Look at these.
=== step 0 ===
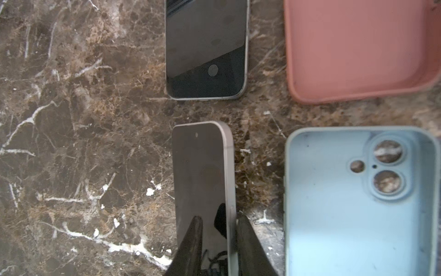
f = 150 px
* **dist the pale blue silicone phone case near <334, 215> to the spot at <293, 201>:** 2.6 centimetres
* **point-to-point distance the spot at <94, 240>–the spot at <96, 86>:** 17.4 centimetres
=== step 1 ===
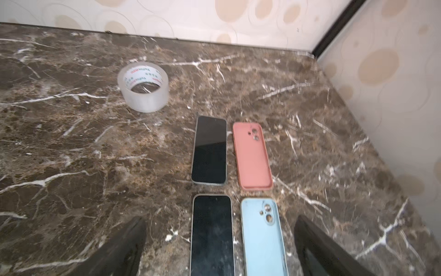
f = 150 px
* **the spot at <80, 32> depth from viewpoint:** 40.2 centimetres
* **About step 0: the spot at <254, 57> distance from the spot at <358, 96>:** 7.0 centimetres
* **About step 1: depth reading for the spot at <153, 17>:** 45.1 centimetres
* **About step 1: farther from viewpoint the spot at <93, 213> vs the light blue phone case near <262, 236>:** The light blue phone case near <262, 236>
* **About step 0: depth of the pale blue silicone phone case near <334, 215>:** 10.6 centimetres
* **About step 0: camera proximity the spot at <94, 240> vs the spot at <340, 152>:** The spot at <340, 152>
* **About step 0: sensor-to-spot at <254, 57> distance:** 11.7 centimetres
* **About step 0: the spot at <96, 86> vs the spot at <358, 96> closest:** The spot at <358, 96>
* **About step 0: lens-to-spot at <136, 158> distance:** 16.0 centimetres
